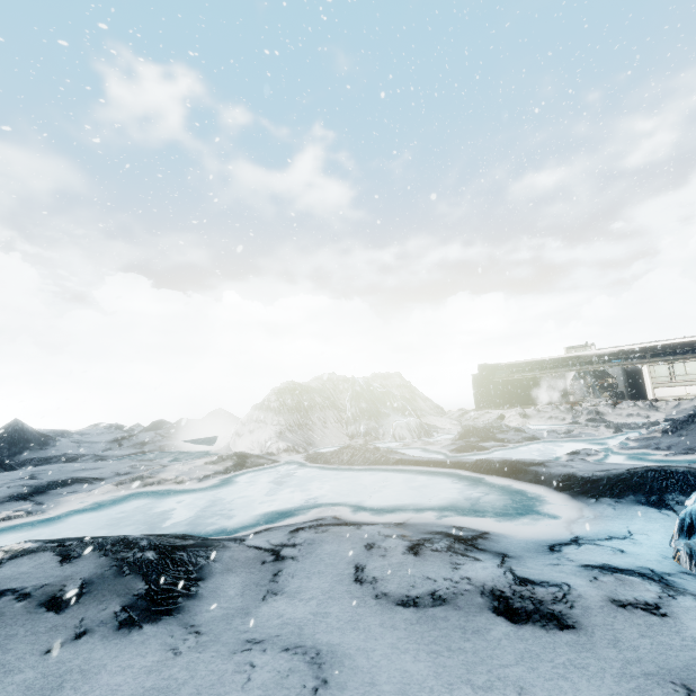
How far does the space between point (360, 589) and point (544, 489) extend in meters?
7.65

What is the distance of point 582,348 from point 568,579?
37.5 metres

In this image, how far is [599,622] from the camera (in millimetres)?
4113

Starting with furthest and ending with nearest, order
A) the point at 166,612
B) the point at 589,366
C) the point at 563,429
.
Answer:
1. the point at 589,366
2. the point at 563,429
3. the point at 166,612

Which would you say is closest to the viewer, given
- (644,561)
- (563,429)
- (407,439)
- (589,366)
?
(644,561)

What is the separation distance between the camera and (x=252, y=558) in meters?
7.17

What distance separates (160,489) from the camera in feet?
51.5

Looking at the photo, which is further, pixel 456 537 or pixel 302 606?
pixel 456 537

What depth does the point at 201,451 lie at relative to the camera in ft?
97.5

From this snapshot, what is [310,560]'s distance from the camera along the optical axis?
6677 mm

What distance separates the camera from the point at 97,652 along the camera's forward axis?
171 inches

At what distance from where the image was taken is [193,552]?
6917 mm

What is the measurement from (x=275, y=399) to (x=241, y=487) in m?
12.3

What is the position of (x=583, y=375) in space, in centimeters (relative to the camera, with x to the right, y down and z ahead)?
(2465, 306, 3785)

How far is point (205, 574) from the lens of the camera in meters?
6.52

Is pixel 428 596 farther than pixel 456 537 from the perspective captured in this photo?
No

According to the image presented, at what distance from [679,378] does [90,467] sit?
41.6 meters

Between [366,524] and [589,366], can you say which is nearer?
[366,524]

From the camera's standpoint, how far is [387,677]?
12.3 ft

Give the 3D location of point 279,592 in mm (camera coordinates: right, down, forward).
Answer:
(-1090, 3945, 5701)

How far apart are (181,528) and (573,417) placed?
27678mm

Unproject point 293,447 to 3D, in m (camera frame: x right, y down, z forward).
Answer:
(-3.44, 6.39, 22.60)

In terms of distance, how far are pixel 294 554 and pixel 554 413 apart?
90.6 feet
